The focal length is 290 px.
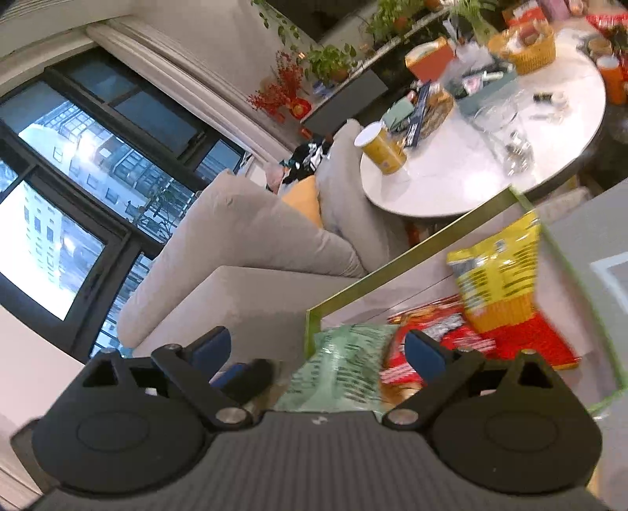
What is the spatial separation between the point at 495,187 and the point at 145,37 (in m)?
2.271

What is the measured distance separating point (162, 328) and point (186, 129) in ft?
5.350

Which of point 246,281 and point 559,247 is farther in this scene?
point 246,281

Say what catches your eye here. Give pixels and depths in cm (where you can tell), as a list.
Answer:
- yellow bag (499, 275): 18.3 cm
- red bag (436, 334)

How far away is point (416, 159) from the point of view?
618 millimetres

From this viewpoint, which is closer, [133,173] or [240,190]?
[240,190]

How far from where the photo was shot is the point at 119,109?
1280mm

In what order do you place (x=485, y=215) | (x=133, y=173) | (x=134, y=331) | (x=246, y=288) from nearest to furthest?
(x=485, y=215)
(x=246, y=288)
(x=134, y=331)
(x=133, y=173)

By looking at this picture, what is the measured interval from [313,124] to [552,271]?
6.501ft

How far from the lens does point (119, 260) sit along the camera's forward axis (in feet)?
3.281

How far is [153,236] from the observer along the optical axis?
123.4 cm

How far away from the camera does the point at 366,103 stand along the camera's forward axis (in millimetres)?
1739

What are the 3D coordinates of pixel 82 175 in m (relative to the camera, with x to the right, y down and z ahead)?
(-1.086, -0.404, 1.013)

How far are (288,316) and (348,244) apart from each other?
0.221 meters

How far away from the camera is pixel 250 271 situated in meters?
0.379

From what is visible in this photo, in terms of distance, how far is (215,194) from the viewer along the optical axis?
15.46 inches

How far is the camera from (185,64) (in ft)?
5.133

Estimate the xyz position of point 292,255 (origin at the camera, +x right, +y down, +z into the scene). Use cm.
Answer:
(-3.6, -1.0, 45.5)
